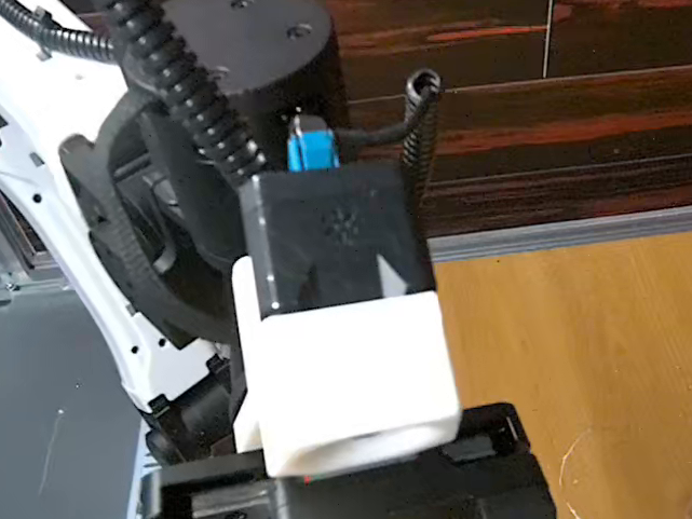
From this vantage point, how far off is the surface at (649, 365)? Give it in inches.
26.8 inches.
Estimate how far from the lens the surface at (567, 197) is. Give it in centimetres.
86.6 centimetres.
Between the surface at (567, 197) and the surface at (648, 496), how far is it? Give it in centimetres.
38.2 centimetres.
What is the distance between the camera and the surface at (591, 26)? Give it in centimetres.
72.6 centimetres.
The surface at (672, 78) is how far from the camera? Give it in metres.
0.763 metres.
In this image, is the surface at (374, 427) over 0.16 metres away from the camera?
No.
